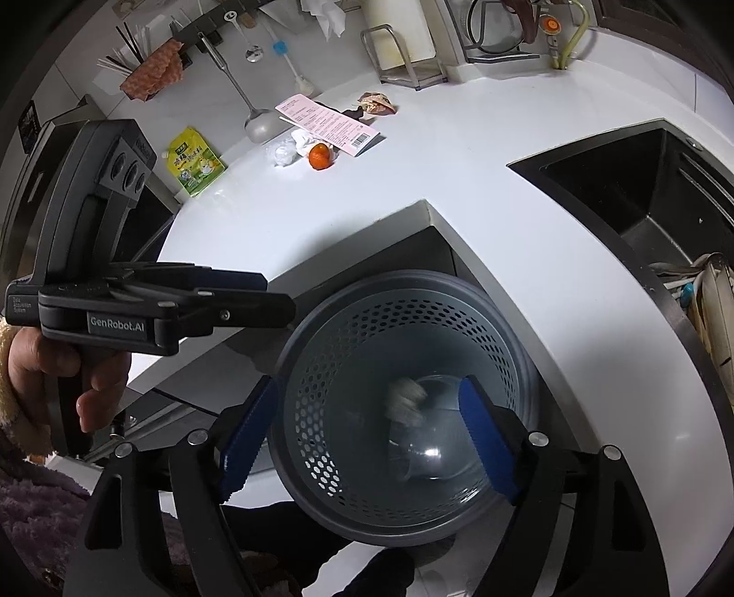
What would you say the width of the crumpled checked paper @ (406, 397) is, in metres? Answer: 0.057 m.
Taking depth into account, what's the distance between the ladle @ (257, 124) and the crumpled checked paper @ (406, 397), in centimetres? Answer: 68.3 cm.
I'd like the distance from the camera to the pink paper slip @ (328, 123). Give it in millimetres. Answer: 355 mm.
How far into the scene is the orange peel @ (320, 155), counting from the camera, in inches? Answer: 13.5 in.
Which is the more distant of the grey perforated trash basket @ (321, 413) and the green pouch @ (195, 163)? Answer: The green pouch.
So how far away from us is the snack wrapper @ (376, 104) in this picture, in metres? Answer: 0.385 m.
